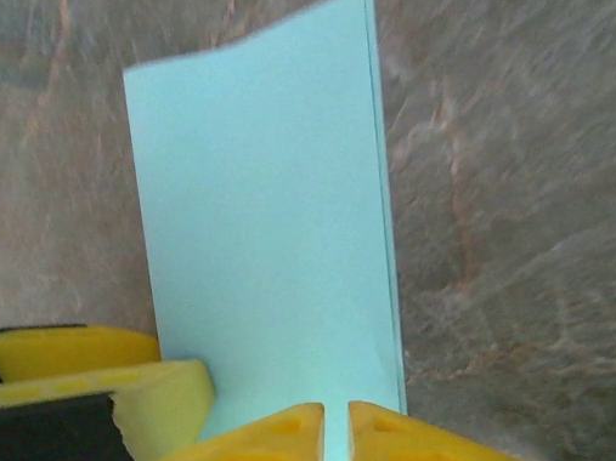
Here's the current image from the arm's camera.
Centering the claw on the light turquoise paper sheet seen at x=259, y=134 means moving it 22 mm left and 43 mm up.
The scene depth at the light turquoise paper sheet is 132 mm.
